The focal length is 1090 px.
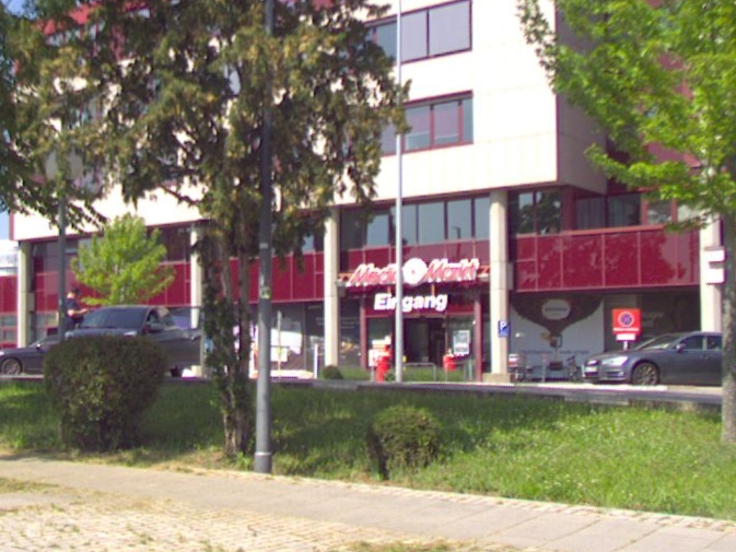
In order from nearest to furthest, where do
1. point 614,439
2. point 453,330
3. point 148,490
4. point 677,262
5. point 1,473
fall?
1. point 148,490
2. point 1,473
3. point 614,439
4. point 677,262
5. point 453,330

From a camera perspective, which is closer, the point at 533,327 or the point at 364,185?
the point at 364,185

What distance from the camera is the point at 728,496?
8.46 m

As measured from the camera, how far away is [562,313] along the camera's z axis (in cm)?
4535

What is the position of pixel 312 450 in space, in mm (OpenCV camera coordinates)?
(-573, 1722, 11109)

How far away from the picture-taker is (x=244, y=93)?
9186mm

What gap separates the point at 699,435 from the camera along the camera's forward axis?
11311 millimetres

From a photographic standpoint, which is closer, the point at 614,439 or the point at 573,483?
the point at 573,483

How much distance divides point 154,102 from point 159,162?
1407 millimetres

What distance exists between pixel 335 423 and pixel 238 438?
172 centimetres

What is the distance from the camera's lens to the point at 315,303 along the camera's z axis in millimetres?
47755

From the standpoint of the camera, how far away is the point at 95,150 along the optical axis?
981cm

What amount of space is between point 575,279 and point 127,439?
32.0 m

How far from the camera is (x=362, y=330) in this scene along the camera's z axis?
153ft

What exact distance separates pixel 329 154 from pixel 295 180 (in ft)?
3.25

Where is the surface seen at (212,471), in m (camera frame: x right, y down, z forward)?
(-1.44, 1.77, 10.03)

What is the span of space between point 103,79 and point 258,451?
3883mm

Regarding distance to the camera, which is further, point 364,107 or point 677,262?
point 677,262

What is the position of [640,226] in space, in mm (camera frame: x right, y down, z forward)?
(10205, -1808, 44632)

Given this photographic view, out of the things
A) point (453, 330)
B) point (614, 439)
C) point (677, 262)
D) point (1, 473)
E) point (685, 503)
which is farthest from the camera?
point (453, 330)

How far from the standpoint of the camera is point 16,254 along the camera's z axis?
56.9 metres

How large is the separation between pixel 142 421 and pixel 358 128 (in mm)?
4179

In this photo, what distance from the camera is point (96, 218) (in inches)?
634
